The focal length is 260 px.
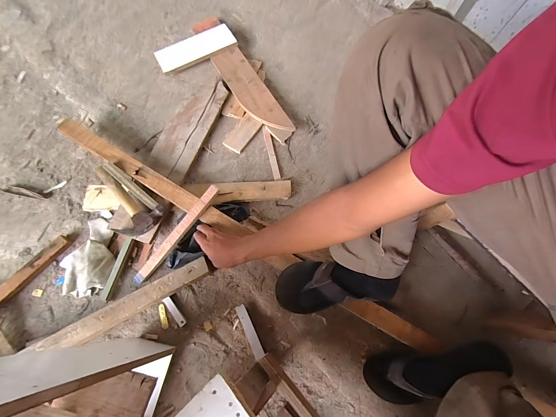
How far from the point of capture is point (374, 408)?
0.565 m

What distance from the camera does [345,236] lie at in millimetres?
383

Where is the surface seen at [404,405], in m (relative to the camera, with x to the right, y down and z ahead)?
(0.276, 0.428, 0.561)

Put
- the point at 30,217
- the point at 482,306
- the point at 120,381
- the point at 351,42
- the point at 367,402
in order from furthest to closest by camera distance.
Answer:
the point at 351,42 → the point at 30,217 → the point at 482,306 → the point at 367,402 → the point at 120,381

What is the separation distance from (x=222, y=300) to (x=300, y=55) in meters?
0.832

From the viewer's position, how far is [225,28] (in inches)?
34.68

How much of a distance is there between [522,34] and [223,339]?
2.280 feet

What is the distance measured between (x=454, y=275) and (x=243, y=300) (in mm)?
546

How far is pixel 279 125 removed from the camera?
2.542 feet

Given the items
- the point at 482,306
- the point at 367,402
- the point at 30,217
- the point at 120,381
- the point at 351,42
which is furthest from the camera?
the point at 351,42

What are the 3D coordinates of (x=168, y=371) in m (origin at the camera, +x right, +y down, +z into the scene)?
(-0.257, 0.385, 0.610)

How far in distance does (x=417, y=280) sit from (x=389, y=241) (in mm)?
289

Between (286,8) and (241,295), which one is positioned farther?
(286,8)

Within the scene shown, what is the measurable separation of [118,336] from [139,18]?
1090 millimetres

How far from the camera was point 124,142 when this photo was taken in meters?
0.768

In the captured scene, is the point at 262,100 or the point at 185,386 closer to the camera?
the point at 185,386

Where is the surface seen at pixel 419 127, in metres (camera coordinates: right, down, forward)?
(0.161, -0.092, 0.296)

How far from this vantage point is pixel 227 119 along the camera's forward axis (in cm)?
81.3

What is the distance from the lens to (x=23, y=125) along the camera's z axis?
0.810 meters

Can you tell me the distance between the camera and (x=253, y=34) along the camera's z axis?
951mm

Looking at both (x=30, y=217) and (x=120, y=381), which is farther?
(x=30, y=217)

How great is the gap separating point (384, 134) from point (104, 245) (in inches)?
27.50

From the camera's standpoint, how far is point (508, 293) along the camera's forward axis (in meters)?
0.650
